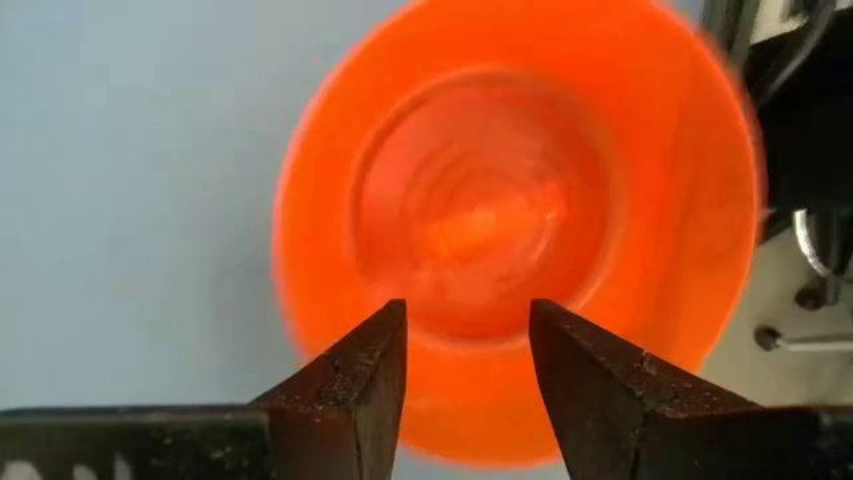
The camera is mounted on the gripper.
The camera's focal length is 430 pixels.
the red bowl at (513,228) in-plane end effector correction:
Right: 1.7cm, up: 1.2cm
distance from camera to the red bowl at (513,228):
14.1cm
